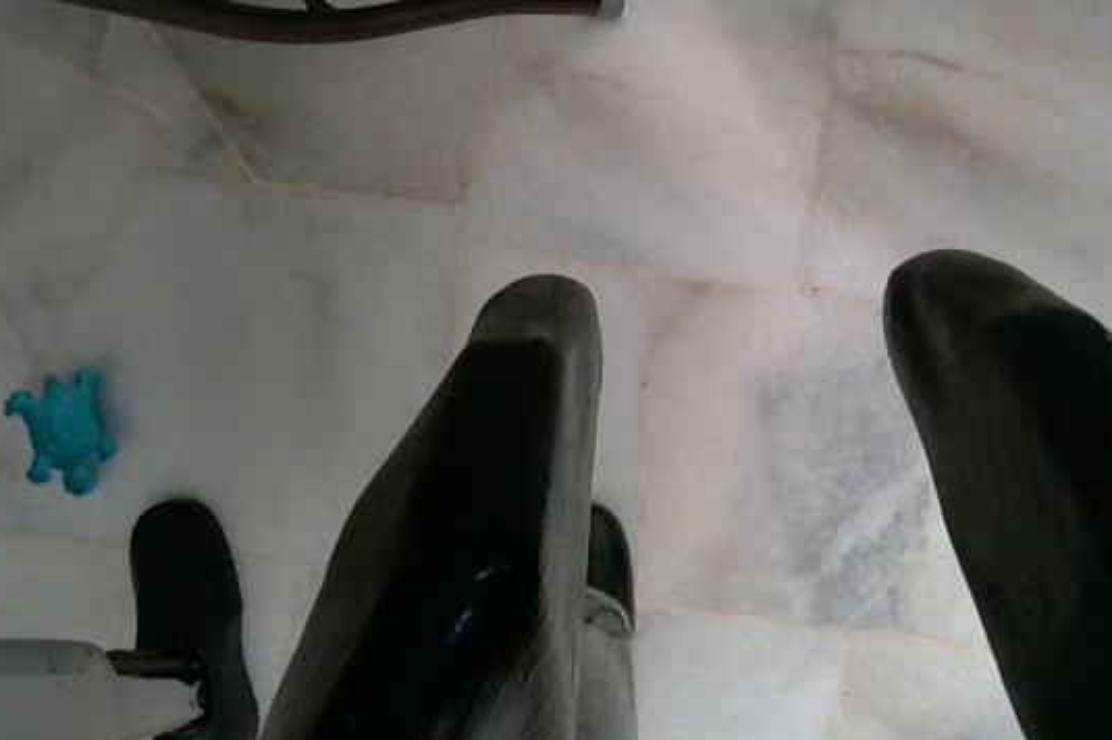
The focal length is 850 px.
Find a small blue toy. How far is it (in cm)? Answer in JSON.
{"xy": [63, 431], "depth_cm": 62.4}
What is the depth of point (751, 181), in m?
0.679
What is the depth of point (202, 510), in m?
0.639
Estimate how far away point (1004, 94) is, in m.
0.696
